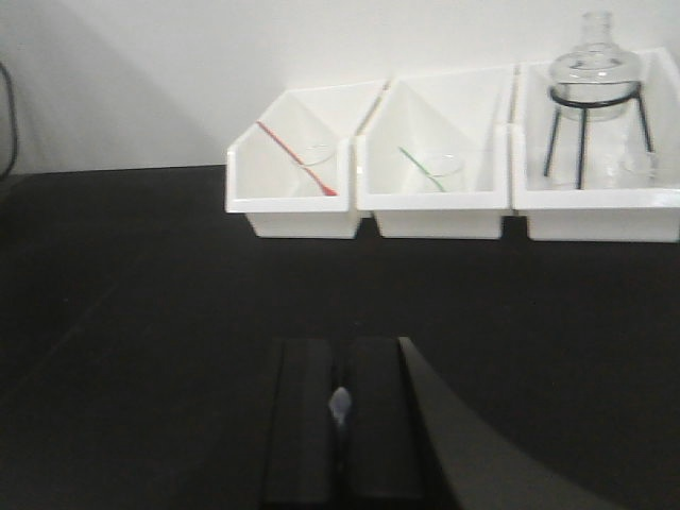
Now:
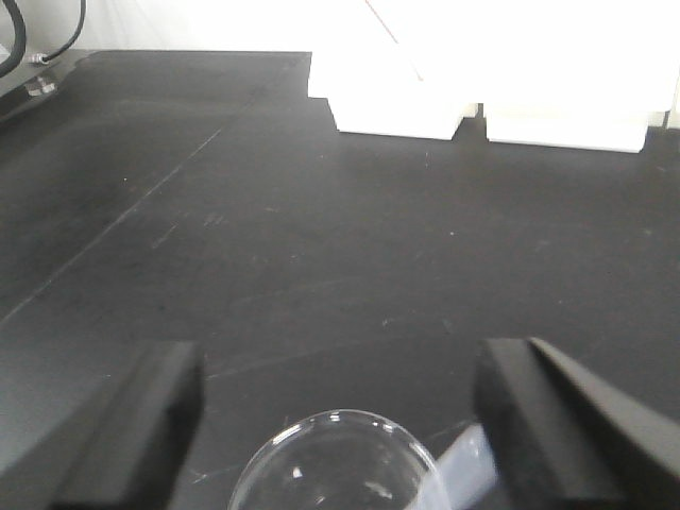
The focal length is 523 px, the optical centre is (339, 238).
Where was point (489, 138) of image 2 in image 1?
[383, 235]
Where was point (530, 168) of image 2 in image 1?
[416, 259]
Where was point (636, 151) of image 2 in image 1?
[498, 238]
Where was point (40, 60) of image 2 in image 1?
out of view
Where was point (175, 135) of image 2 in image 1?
[111, 253]
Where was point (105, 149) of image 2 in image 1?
[45, 272]
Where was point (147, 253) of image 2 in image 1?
[90, 369]
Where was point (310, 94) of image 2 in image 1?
[229, 210]
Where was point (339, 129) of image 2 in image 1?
[258, 235]
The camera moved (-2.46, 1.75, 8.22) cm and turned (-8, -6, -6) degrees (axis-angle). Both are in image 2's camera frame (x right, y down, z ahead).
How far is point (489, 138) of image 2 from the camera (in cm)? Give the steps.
Match in image 1: (383, 235)
Lens distortion: small
Without the rotation = (383, 235) rotated by (8, 6, 6) degrees = (444, 169)
Disparity in x = 444 − 489 = -45 px
Pixels from centre = 444 − 339 = 105 px
Depth = (focal length × move right − pixels from centre × move ahead) ÷ disparity = (523 × (-2.46) − 105 × 8.22) ÷ (-45) = (-1286.58 − 863.1) ÷ (-45) = -2149.68 ÷ (-45) = 47.8 cm
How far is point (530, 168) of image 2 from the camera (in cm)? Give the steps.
Match in image 1: (416, 259)
Lens distortion: small
Without the rotation = (416, 259) rotated by (8, 6, 6) degrees = (475, 197)
Disparity in x = 475 − 530 = -55 px
Pixels from centre = 475 − 339 = 136 px
Depth = (focal length × move right − pixels from centre × move ahead) ÷ disparity = (523 × (-2.46) − 136 × 8.22) ÷ (-55) = (-1286.58 − 1117.92) ÷ (-55) = -2404.5 ÷ (-55) = 43.7 cm
